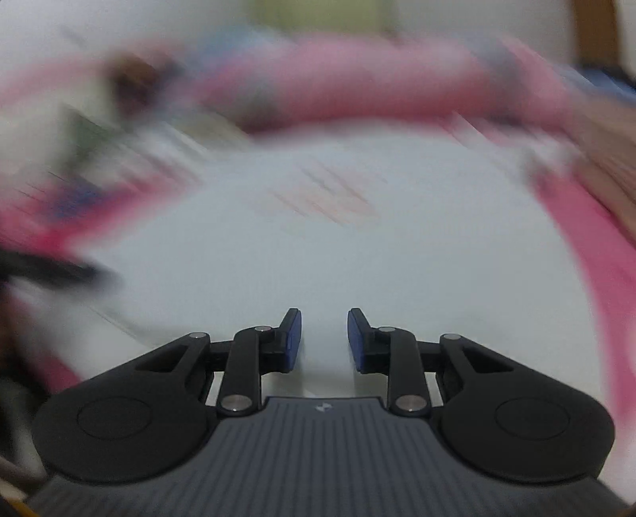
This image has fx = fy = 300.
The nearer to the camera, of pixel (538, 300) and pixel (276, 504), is pixel (276, 504).
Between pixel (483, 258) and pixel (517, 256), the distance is 31 mm.
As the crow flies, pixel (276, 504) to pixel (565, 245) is 279 mm.
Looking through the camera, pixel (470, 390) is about 61 mm away.
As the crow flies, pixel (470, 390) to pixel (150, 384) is 80 mm.
